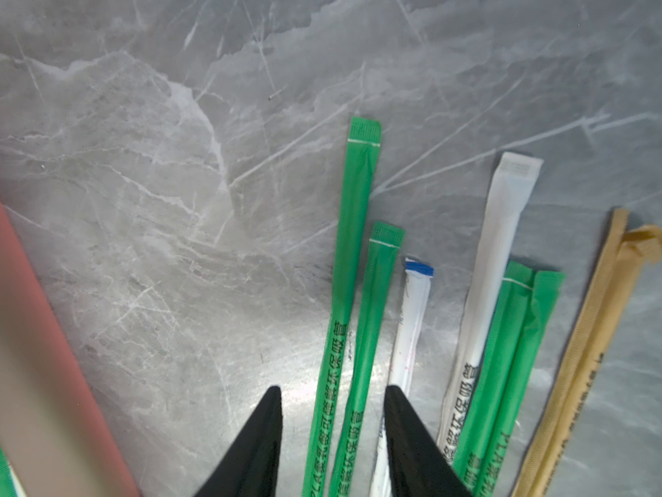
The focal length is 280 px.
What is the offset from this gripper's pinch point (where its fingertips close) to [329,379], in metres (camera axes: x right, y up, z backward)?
(-0.002, -0.009, -0.039)

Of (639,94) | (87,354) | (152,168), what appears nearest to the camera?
(639,94)

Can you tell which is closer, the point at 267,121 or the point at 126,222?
the point at 267,121

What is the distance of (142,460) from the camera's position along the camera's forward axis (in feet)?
0.54

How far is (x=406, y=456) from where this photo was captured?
0.230 ft

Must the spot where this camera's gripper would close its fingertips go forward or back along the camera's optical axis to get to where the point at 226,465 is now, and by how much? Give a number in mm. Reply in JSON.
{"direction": "back", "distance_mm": 32}

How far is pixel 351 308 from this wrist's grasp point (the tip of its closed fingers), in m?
0.04

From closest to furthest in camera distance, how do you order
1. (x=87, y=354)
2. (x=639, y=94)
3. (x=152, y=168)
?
(x=639, y=94) < (x=152, y=168) < (x=87, y=354)

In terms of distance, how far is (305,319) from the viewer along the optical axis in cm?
13.5

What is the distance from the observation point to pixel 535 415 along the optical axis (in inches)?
4.82

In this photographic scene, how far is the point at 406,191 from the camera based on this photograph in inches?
4.67

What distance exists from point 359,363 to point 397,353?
1.8cm

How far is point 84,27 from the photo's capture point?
0.13 m

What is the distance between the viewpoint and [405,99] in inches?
4.46

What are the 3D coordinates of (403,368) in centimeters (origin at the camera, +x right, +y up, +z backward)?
(3.3, -5.1, -12.8)

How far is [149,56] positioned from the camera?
0.13 metres

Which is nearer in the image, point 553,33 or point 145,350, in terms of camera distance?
point 553,33

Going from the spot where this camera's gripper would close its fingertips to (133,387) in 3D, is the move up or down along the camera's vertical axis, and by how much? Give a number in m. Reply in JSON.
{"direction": "down", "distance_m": 0.023}

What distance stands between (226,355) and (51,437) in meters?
0.09

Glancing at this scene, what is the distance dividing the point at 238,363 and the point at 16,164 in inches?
6.17

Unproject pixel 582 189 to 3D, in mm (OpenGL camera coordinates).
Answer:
(99, 22, -107)

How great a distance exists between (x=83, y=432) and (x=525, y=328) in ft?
0.74

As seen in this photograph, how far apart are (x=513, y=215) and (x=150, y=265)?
0.565 ft

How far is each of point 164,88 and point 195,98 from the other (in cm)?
1.6

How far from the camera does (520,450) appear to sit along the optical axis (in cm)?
12.7

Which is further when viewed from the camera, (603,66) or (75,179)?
(75,179)

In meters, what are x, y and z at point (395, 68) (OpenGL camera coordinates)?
(0.027, 0.068, -0.112)
